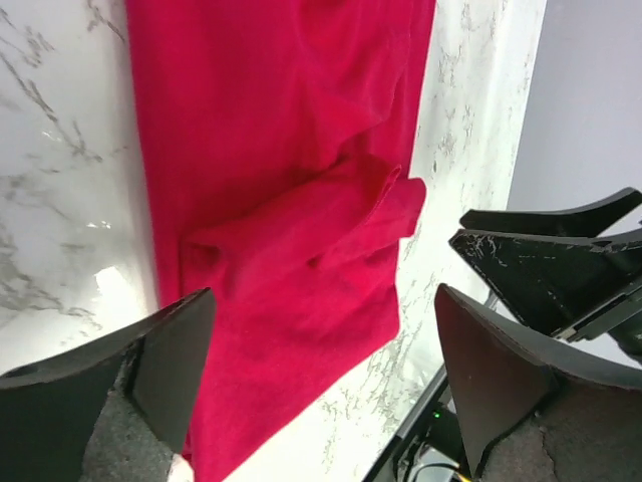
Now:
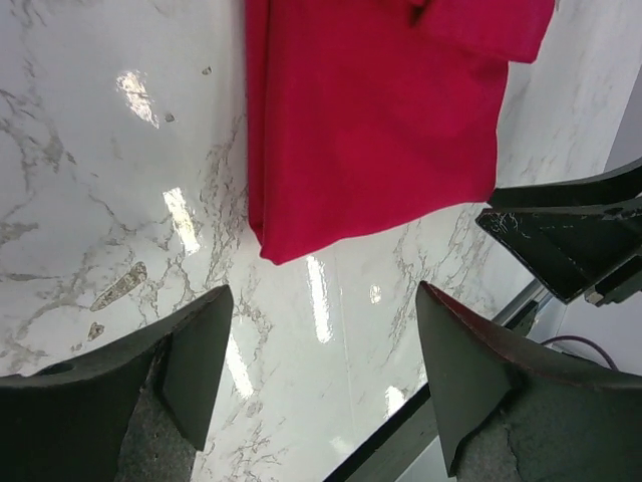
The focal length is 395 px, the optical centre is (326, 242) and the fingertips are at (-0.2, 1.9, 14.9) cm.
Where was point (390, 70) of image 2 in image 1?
[296, 302]
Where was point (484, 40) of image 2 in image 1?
[371, 246]
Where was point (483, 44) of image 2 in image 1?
[371, 248]
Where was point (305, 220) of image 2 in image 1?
[234, 447]
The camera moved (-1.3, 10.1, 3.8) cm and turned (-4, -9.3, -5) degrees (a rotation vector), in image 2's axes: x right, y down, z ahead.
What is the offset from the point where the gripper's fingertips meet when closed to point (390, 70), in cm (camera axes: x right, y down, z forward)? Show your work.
Match in image 1: (296, 302)
Lens distortion: small
Without the rotation = (296, 302) rotated by (4, 9.3, 5) degrees = (356, 274)
Parallax in y = 274 - 70 = 204 px
Pixels from centre = 274 - 242 = 32 px
Depth = (focal length · move down - pixels from centre · move ahead) / parallax = (395 · 10.1 - 32 · 3.8) / 204 = (3989.5 - 121.6) / 204 = 3867.9 / 204 = 19.0 cm
Right of the camera = (x - centre x) · depth / focal length = (390 - 326) · 19.0 / 395 = 3.1 cm
Down from the camera = (y - centre y) · depth / focal length = (70 - 242) · 19.0 / 395 = -8.3 cm
Offset = (right, down, depth) - fingertips = (3.1, -8.3, 19.0) - (-0.2, 1.9, 14.9) = (3.3, -10.2, 4.1) cm
If I closed now, would that point be between the fingertips? no
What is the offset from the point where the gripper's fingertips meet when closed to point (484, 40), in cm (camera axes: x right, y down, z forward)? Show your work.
Match in image 1: (371, 246)
Lens distortion: small
Without the rotation = (371, 246) rotated by (4, 9.3, 5) degrees = (439, 225)
Parallax in y = 225 - 40 = 185 px
Pixels from centre = 225 - 242 = -17 px
Depth = (focal length · move down - pixels from centre · move ahead) / parallax = (395 · 10.1 - (-17) · 3.8) / 185 = (3989.5 - (-64.6)) / 185 = 4054.1 / 185 = 21.9 cm
Right of the camera = (x - centre x) · depth / focal length = (484 - 326) · 21.9 / 395 = 8.8 cm
Down from the camera = (y - centre y) · depth / focal length = (40 - 242) · 21.9 / 395 = -11.2 cm
Offset = (right, down, depth) - fingertips = (8.8, -11.2, 21.9) - (-0.2, 1.9, 14.9) = (9.0, -13.1, 7.0) cm
If I closed now, would that point be between the fingertips? no
